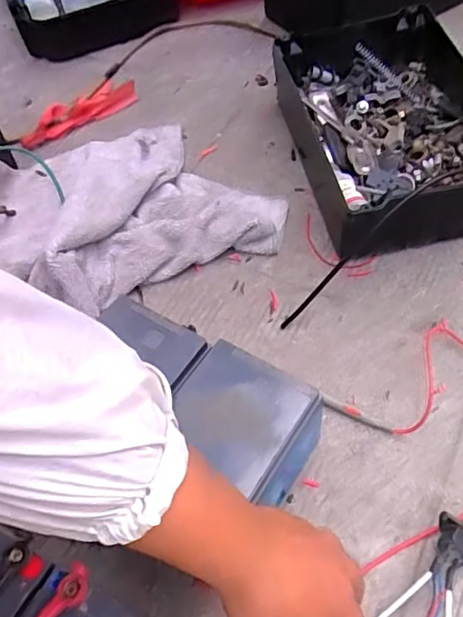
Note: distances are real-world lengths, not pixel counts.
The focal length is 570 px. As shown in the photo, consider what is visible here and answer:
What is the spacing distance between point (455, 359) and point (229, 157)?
392 mm

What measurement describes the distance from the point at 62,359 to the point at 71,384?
1.1 cm

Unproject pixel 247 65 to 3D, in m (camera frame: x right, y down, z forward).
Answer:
(0.024, -0.371, 0.872)

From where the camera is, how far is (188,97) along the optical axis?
2.721 feet

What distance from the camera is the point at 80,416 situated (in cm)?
22.3

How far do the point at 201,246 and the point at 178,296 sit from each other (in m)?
0.06

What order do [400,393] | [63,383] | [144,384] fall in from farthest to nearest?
[400,393], [144,384], [63,383]

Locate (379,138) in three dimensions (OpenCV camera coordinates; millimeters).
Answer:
(186, -214, 708)

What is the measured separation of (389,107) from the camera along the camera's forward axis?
749mm

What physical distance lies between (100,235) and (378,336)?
316 mm

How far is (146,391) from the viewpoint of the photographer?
25.8 cm

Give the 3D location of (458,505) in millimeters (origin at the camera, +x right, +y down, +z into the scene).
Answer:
(193, 167, 470)

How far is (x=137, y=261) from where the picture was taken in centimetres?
63.1

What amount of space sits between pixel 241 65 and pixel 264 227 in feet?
1.22

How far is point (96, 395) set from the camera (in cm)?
23.2

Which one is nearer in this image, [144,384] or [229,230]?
[144,384]

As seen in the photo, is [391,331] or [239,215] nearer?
[391,331]

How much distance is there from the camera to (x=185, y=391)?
44.6 cm

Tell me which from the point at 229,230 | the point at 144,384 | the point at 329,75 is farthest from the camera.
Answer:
the point at 329,75

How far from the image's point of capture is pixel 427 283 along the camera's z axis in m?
0.60

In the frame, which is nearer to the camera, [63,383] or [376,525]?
[63,383]

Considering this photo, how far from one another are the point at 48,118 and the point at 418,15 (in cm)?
52.6

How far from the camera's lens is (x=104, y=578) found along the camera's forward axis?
464mm
